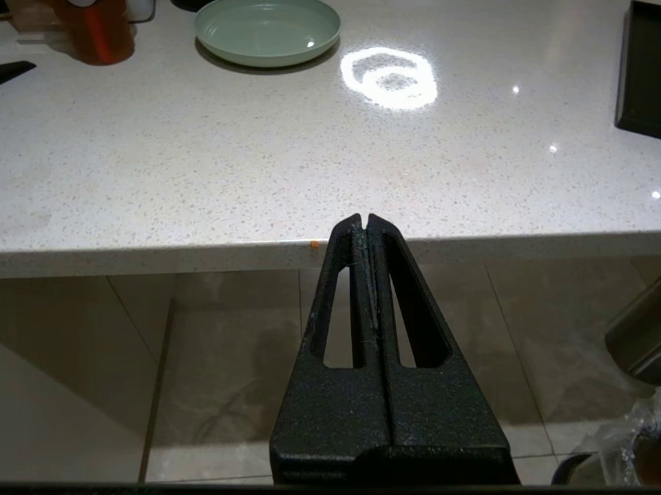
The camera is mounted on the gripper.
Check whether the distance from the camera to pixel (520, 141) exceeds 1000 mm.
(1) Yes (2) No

2

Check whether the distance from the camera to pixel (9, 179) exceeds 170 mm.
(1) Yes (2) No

1

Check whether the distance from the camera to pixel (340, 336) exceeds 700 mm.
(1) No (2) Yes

2

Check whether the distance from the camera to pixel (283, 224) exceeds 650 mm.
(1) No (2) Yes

1

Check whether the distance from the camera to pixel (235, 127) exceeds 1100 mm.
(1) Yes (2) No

2

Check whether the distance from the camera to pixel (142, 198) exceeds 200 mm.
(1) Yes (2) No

1

